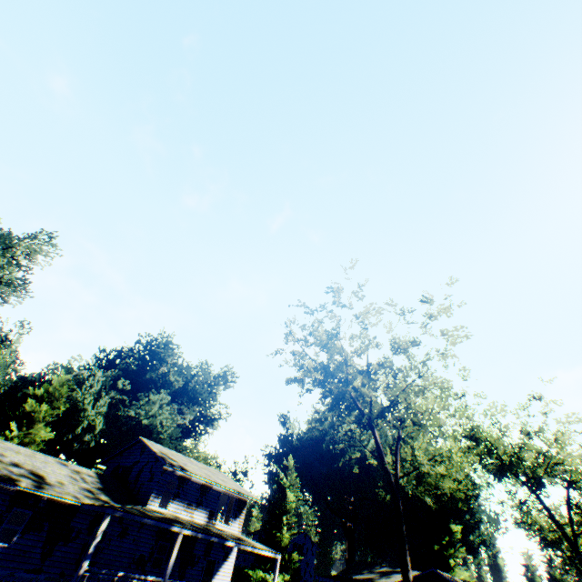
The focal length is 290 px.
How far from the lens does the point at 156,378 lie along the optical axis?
148ft

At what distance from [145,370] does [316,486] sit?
156 feet

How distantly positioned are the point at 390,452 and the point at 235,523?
158 feet

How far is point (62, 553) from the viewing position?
1744 cm

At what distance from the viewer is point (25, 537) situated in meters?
16.5

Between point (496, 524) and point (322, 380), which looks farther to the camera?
point (496, 524)

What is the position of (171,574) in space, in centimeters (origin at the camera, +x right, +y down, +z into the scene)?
(-884, 2094, 2152)

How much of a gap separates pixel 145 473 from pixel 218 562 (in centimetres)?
971

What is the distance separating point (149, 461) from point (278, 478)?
3311cm

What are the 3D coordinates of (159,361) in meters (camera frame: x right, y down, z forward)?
(-20.40, 10.94, 45.19)

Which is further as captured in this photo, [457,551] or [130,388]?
[457,551]

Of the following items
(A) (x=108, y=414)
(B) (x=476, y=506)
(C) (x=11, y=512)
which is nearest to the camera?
(C) (x=11, y=512)

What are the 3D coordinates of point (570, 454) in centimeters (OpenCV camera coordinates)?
(3384, 1976, 3522)

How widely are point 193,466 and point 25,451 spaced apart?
40.8 feet

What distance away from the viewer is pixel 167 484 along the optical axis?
23.5 m

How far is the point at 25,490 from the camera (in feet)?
56.1

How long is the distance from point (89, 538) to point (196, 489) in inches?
319

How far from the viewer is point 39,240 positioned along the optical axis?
1601 inches

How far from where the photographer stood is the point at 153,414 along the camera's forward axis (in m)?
36.1

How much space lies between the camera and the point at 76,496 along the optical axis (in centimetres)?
1828

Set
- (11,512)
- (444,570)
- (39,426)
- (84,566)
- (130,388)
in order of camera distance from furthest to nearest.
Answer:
(444,570)
(130,388)
(39,426)
(11,512)
(84,566)

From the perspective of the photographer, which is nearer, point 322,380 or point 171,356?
point 322,380

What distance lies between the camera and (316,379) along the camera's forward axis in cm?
2703
